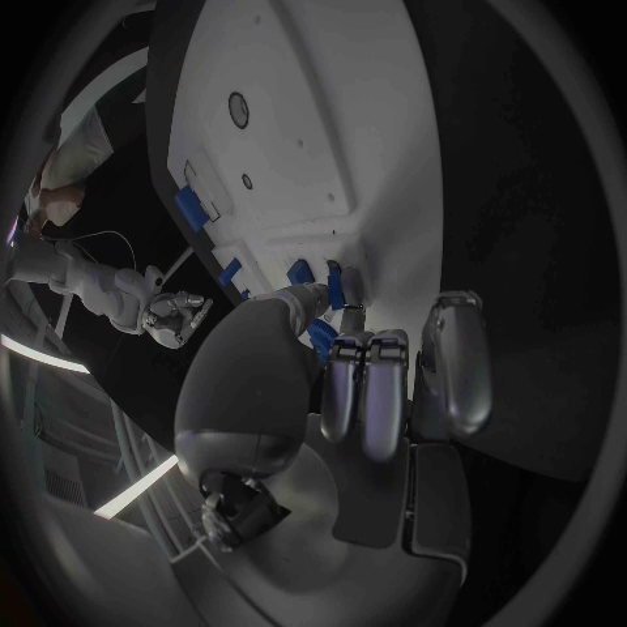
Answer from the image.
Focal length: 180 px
<question>Distance from camera to the surface at (298, 244): does it exceed 10 cm?</question>
<answer>Yes.</answer>
<question>I want to know how far the board at (327, 118) is from the camera. [centimetres]</question>
<answer>7.0</answer>
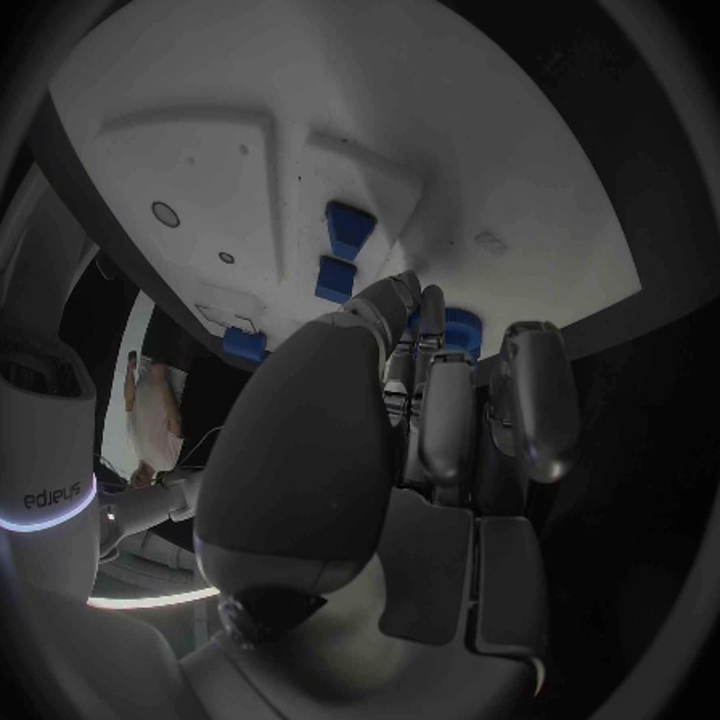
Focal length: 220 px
<question>Distance from camera to the knob at (460, 327): does it exceed 7 cm?</question>
<answer>Yes.</answer>
<question>I want to know how far the surface at (447, 143) is from the camera. [centimetres]</question>
<answer>6.4</answer>
